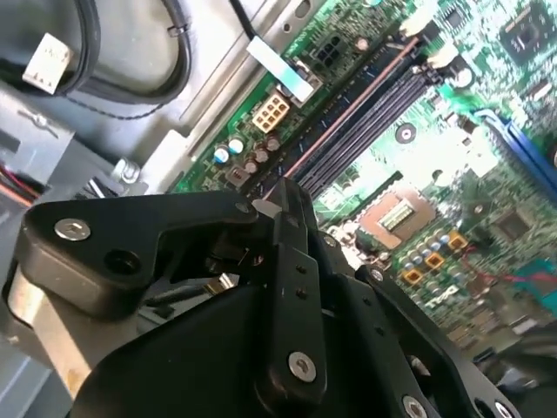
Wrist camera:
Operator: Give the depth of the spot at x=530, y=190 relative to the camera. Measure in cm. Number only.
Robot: 21.3
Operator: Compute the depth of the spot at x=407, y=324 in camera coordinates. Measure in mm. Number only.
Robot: 98
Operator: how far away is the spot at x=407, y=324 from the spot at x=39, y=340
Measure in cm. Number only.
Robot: 9.1
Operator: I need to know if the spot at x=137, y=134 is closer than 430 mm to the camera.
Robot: Yep.
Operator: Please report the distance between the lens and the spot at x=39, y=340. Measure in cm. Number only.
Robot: 7.1
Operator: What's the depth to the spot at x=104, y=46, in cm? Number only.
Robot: 18.2
